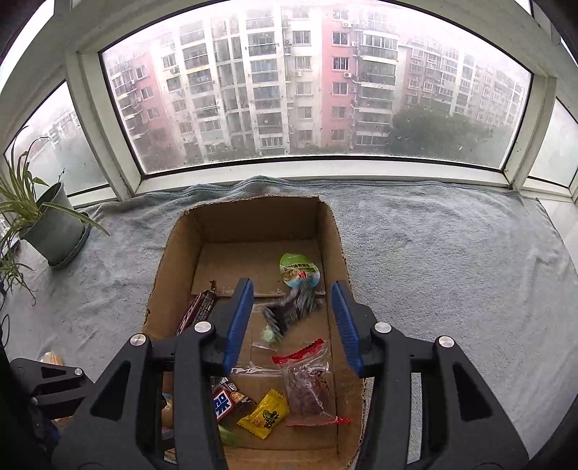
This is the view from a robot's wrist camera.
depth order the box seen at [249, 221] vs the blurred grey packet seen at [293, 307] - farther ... The box.
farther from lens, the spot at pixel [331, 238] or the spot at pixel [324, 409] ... The spot at pixel [331, 238].
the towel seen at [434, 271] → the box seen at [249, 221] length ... 24.0 centimeters.
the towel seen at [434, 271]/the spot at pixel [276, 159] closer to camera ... The towel seen at [434, 271].
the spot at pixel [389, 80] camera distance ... 26.4 centimeters.
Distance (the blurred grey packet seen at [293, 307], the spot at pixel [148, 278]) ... 19.9 centimeters.
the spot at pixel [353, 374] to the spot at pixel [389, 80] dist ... 37.6 centimeters.
